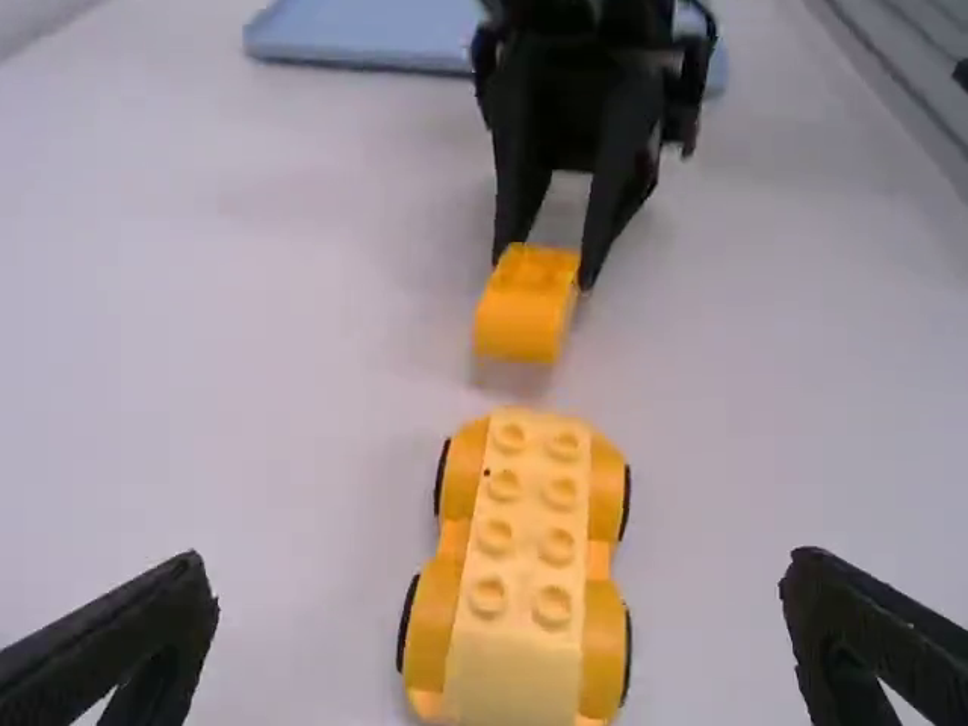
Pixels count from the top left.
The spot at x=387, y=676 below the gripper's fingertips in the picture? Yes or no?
Yes.
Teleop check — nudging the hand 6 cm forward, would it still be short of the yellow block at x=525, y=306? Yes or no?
yes
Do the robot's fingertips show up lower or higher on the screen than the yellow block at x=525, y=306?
The robot's fingertips are lower in the image.
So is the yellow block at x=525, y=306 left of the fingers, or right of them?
The yellow block at x=525, y=306 is positioned to the gripper's right.
